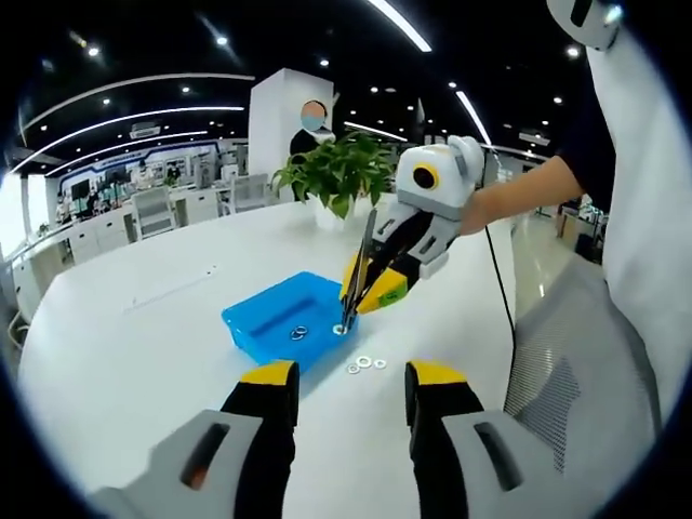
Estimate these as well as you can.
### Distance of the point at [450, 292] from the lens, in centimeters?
42.9

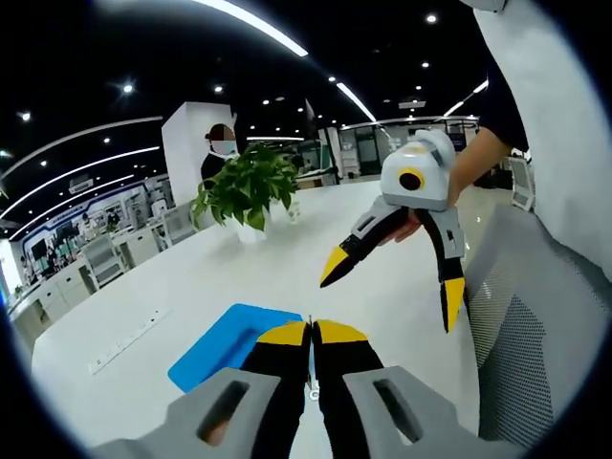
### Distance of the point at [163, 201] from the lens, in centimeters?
279.4

